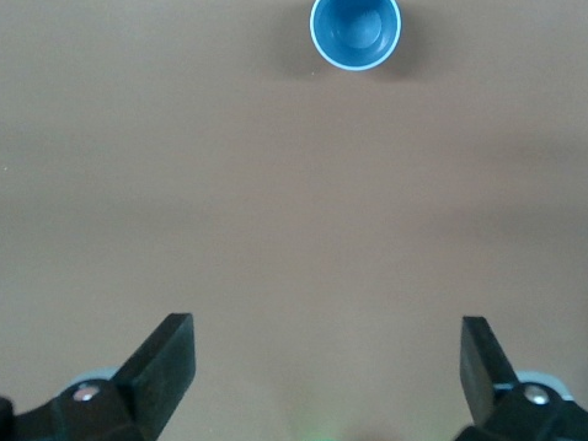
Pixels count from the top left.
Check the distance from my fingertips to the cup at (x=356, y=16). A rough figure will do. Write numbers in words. forty centimetres
